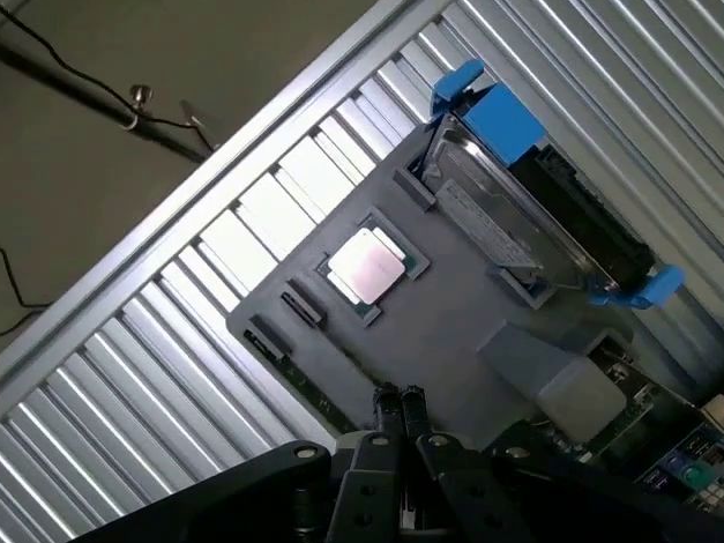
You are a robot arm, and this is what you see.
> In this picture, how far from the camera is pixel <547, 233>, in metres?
Pixel <547, 233> sits about 0.179 metres away.
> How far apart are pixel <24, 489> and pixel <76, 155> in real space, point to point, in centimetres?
~105.7 centimetres
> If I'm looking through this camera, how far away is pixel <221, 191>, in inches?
13.1 inches from the camera.
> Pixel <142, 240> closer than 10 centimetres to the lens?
No.
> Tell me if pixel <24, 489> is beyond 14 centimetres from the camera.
Yes.
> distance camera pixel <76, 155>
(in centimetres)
It's about 116.1 centimetres away.
